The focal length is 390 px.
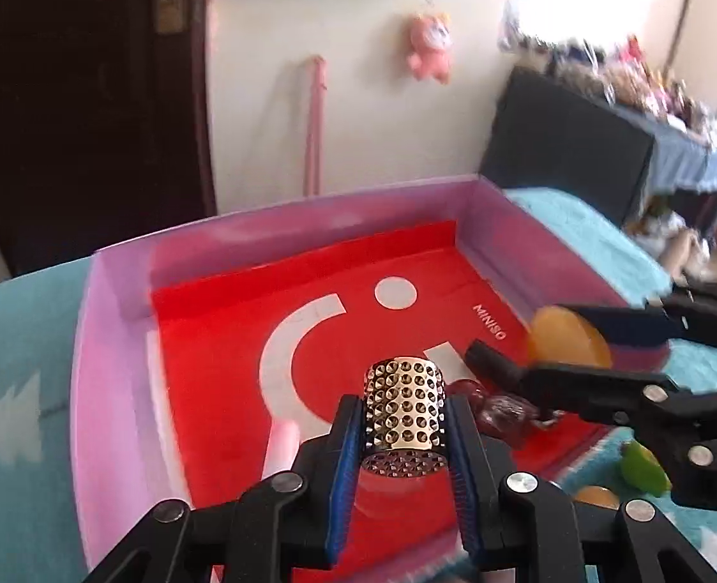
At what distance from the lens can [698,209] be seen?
145.4 centimetres

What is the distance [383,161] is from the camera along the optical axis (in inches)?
54.01

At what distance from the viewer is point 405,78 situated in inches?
46.25

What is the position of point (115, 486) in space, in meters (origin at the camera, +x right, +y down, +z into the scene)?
(-0.116, 0.088, 0.141)

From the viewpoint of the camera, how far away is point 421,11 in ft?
3.349

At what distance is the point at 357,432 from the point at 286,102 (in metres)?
1.196

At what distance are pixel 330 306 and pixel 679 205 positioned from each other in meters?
2.224

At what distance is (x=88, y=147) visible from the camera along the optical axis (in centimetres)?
73.7

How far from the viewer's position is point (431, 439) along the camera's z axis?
0.331 feet

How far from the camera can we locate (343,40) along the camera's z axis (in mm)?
1021

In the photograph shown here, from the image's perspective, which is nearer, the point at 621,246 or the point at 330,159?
the point at 621,246

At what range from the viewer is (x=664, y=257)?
1567mm

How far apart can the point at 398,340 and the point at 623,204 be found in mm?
1092

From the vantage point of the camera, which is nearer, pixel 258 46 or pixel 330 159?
pixel 258 46

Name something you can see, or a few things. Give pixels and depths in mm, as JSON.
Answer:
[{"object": "gold studded cylinder", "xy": [405, 410], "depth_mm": 105}, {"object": "green toy", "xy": [645, 463], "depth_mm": 168}, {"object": "pink box", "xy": [105, 384], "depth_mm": 181}]

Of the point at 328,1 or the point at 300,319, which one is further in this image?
the point at 328,1

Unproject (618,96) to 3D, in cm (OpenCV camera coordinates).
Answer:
(92.9, -73.9, 108.3)

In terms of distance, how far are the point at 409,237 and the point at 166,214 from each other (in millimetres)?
809
